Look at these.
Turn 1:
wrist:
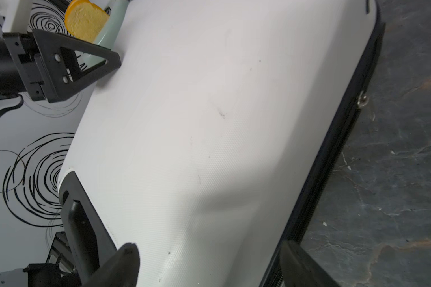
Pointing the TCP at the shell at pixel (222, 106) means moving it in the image up.
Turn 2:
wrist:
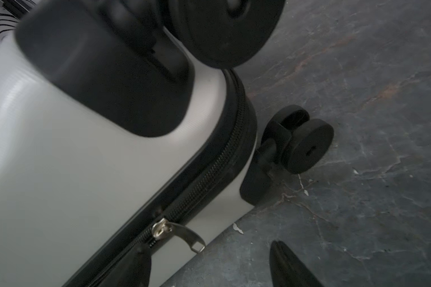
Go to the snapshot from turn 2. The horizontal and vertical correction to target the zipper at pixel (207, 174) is 0.2 centimeters to the left and 1.6 centimeters up.
